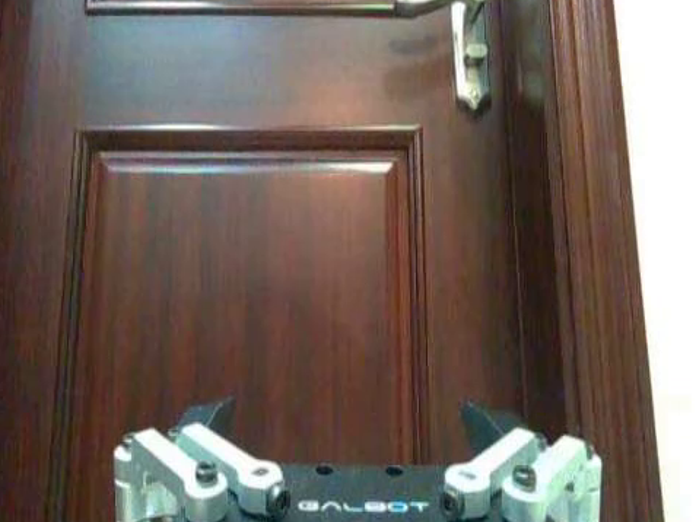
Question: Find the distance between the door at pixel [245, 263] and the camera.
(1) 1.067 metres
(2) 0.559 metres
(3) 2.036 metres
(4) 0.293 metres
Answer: (2)

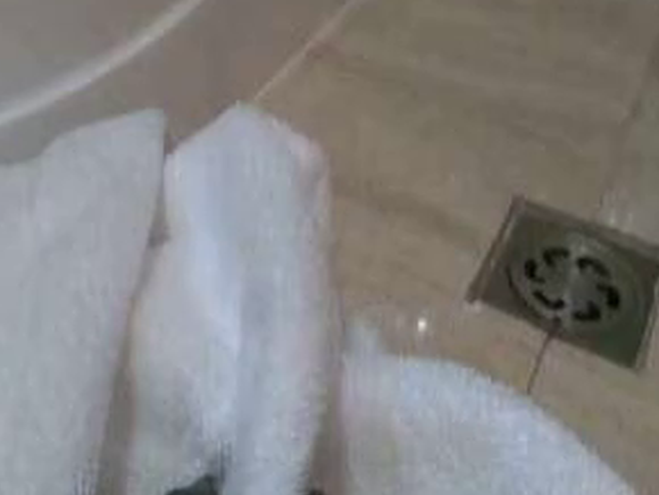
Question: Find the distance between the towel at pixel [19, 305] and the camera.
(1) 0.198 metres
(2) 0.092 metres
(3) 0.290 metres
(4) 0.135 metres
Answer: (1)

